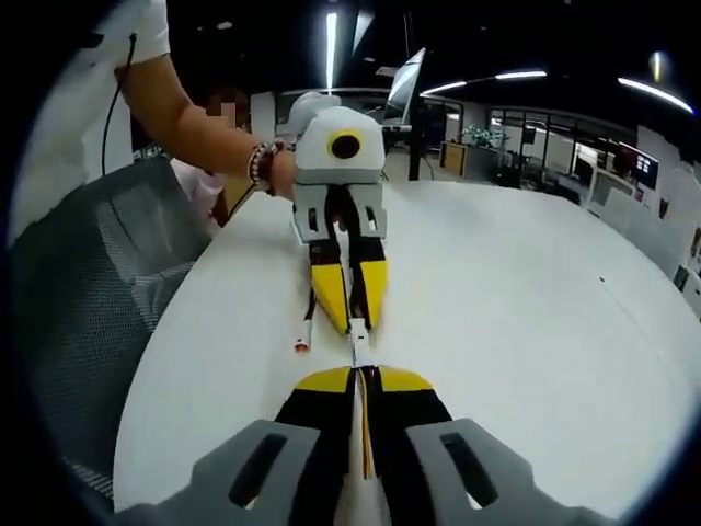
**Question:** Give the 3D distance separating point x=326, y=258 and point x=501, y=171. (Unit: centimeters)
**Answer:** Estimated: 510.1 cm.

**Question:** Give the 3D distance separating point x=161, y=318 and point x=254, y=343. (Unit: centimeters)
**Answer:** Estimated: 12.4 cm.

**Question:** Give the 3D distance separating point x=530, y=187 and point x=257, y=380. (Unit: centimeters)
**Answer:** Estimated: 488.1 cm.

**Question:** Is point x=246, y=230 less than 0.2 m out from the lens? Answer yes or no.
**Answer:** No

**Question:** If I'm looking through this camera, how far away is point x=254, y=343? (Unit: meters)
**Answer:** Looks like 0.161 m.

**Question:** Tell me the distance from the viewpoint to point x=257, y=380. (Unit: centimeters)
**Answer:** It's about 13.4 cm away.

